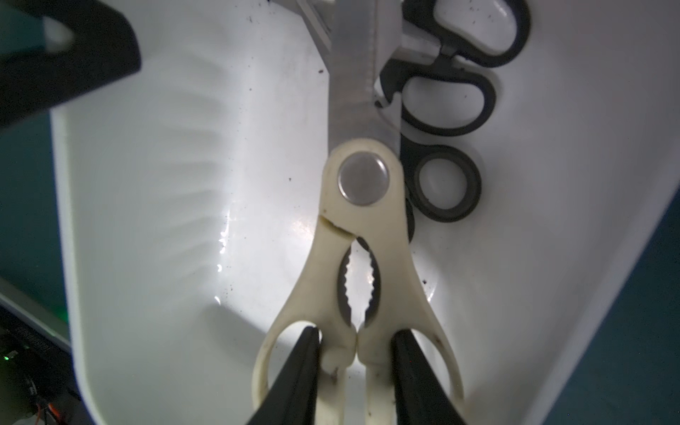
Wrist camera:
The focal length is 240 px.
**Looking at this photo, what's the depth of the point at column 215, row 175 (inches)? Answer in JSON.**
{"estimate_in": 5.5}

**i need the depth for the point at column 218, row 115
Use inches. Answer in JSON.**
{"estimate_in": 5.2}

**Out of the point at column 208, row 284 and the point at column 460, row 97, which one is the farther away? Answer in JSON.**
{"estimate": "point at column 208, row 284"}

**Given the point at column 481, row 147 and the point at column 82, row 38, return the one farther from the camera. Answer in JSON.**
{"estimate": "point at column 481, row 147"}

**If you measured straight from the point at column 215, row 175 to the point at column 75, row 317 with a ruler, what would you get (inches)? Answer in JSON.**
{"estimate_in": 3.3}

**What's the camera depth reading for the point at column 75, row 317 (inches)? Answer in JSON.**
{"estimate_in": 4.0}

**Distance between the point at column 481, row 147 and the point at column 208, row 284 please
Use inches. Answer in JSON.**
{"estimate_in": 6.9}

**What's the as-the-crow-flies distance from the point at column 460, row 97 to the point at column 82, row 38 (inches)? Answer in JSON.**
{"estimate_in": 5.1}

